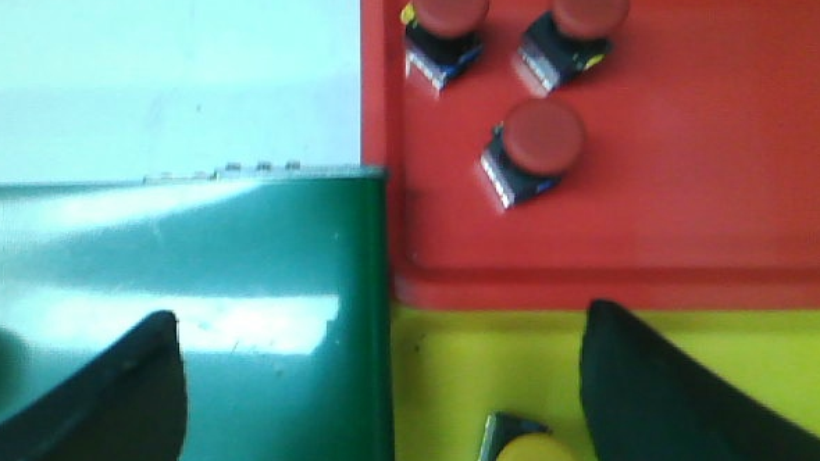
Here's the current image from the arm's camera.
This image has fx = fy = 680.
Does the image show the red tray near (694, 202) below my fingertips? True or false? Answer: false
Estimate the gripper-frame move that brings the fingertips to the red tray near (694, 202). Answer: right 17 cm, then down 8 cm, then forward 25 cm
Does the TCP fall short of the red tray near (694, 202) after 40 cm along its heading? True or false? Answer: false
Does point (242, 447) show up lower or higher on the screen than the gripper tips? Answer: lower
